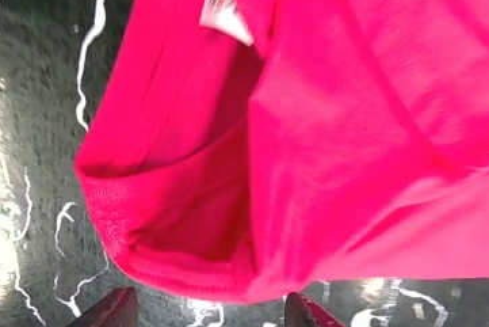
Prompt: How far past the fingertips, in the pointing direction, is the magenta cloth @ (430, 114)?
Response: Estimated 121 mm.

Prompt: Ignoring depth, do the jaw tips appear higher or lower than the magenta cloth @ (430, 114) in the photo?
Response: The jaw tips are lower in the photo.

